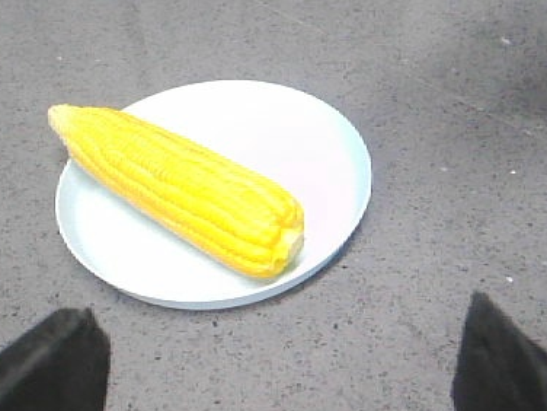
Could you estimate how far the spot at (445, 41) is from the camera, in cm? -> 53.0 cm
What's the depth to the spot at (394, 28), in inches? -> 21.6 in
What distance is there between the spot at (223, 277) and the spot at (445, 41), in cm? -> 26.7 cm
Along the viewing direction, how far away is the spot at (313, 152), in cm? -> 45.0 cm
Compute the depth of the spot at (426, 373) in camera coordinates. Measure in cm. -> 33.9 cm
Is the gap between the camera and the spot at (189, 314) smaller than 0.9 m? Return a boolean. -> true
